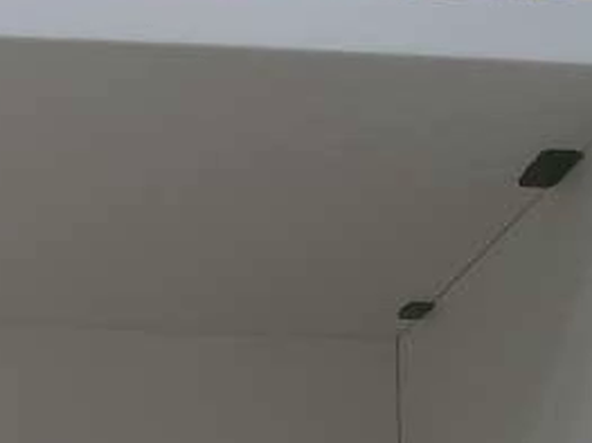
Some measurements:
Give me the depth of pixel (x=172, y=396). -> 15.9 in.
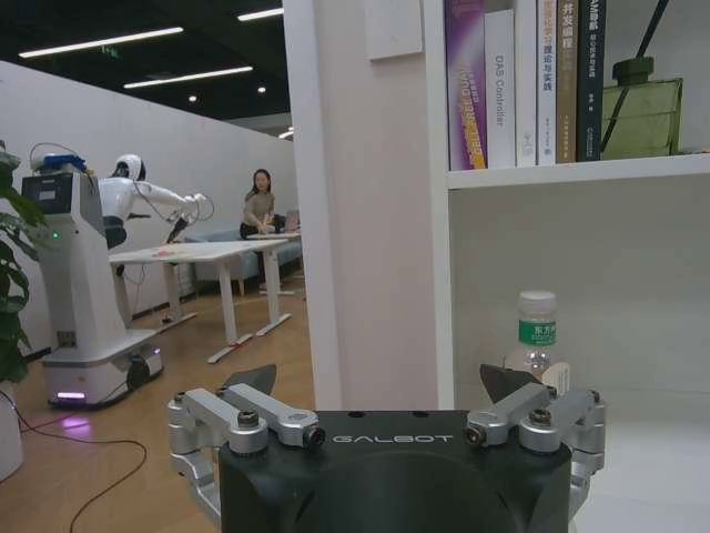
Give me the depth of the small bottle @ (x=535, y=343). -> 19.5 in.
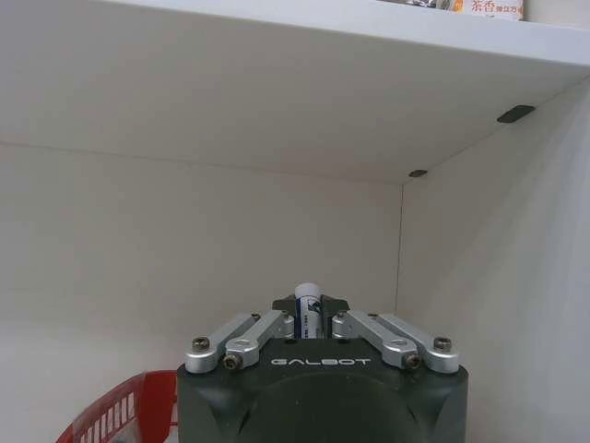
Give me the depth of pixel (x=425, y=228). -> 13.1 in.
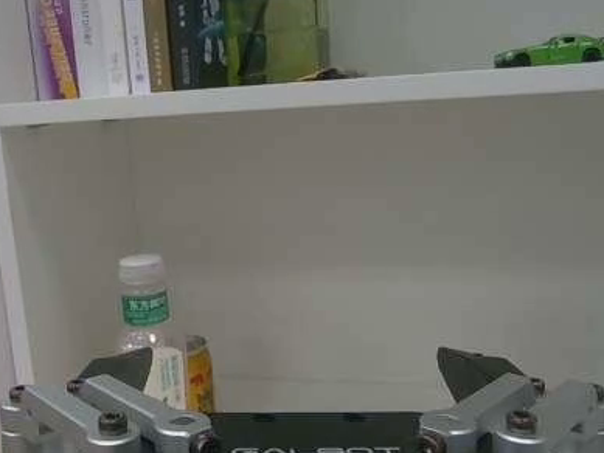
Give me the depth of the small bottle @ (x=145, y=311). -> 21.0 in.
